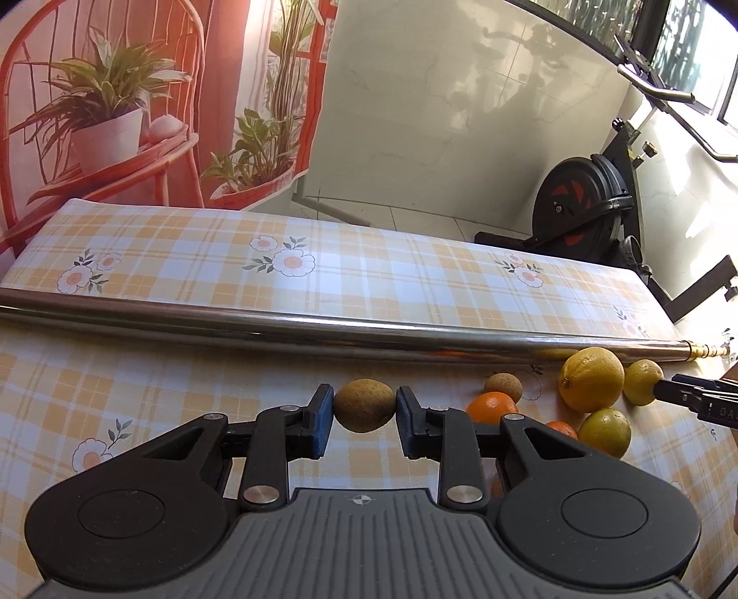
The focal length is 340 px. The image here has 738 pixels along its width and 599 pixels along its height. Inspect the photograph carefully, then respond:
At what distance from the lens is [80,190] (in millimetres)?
386

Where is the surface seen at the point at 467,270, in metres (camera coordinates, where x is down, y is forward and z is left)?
(-0.044, 0.359, -0.113)

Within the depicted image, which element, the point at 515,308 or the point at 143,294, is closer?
the point at 143,294

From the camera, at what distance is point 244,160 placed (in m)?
0.774

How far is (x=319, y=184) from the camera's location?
49.59 inches

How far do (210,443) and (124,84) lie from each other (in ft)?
1.931

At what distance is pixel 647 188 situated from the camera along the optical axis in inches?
36.06

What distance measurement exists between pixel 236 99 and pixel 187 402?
70.3cm

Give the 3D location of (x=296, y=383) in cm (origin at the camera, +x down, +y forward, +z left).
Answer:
(4.7, 22.3, 4.4)

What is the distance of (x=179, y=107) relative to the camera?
0.496 metres

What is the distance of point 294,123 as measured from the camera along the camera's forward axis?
86.6 cm

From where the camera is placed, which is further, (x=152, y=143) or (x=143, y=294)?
(x=152, y=143)

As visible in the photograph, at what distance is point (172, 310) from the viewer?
0.683 feet

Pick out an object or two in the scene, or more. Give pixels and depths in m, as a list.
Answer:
- brown fruit (364, 405): 0.128 m

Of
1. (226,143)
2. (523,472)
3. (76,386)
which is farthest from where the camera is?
(226,143)

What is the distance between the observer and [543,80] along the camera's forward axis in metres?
1.007

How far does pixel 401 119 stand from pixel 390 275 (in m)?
1.043

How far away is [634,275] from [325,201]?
3.563 feet
